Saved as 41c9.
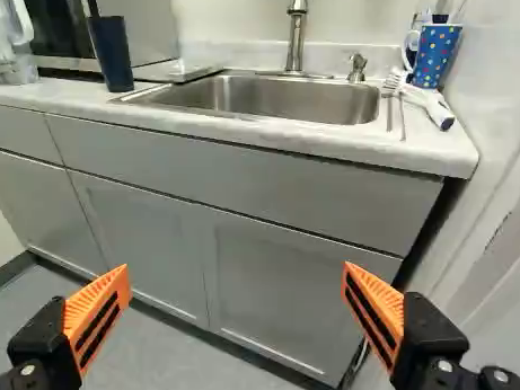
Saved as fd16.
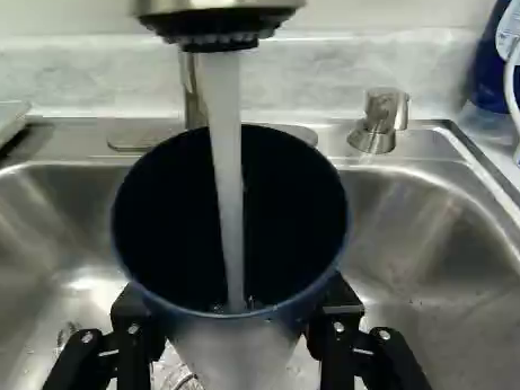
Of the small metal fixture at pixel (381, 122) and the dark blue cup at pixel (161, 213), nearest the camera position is the dark blue cup.
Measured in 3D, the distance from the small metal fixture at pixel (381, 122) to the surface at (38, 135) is 428 millimetres.
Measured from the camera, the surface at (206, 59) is 83 millimetres away.
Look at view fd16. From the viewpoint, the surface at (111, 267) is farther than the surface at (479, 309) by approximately 136 millimetres.
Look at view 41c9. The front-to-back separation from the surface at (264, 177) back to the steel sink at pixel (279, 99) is 364 millimetres.
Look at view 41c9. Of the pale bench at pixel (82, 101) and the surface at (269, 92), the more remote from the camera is the surface at (269, 92).
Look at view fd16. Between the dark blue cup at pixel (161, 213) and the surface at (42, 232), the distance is 324 millimetres.
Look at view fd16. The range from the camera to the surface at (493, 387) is 225 millimetres.
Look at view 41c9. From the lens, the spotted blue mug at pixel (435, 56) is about 702 millimetres away.
